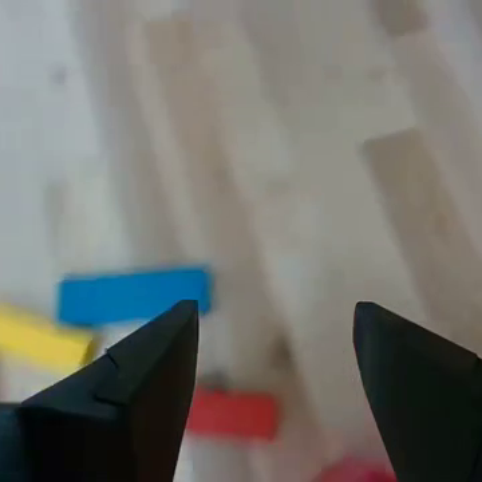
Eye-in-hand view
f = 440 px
Question: Which way should the gripper move sideways to back away from the blue block located at x=115, y=296, left or right, from the camera's view?
Answer: right

Question: Nudging the small yellow block located at x=8, y=332 sideways with fingers on its left side in the camera's view: away from the gripper or toward the gripper?
Answer: toward the gripper

Question: If I put my fingers on the right side of the blue block located at x=115, y=296, from the camera's view, are they between the blue block located at x=115, y=296 and the small yellow block located at x=8, y=332?
Answer: no

